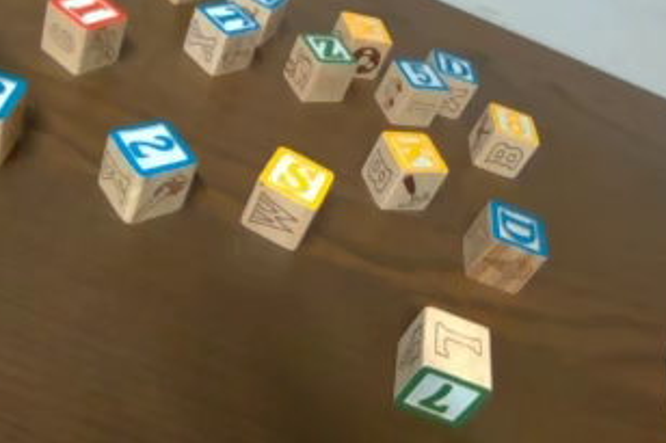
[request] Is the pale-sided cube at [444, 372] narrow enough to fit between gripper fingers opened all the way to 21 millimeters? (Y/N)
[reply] N.
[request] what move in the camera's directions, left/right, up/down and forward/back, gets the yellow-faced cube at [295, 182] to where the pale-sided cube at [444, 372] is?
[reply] 58 millimeters right, then 70 millimeters down, then 50 millimeters back.
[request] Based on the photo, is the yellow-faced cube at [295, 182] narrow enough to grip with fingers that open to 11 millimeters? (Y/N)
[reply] N.
